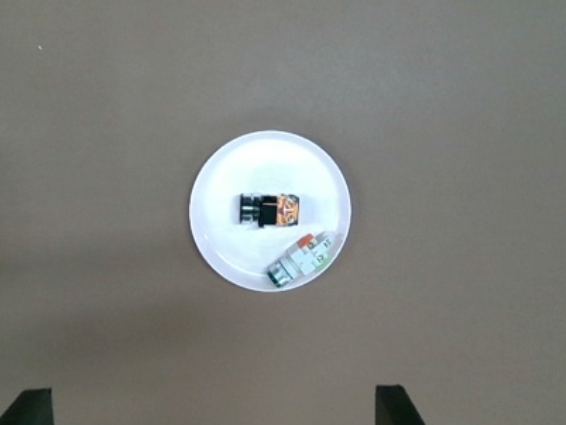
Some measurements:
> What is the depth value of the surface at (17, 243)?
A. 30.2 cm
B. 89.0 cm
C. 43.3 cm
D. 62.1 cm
D
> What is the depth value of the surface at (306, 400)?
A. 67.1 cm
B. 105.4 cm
A
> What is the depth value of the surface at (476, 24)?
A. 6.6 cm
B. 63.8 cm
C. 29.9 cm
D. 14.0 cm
B
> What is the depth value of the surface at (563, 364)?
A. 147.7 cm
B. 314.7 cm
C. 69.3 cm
C
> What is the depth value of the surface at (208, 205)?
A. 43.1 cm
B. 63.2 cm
B
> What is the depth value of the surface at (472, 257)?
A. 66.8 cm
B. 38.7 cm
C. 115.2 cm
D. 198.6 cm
A
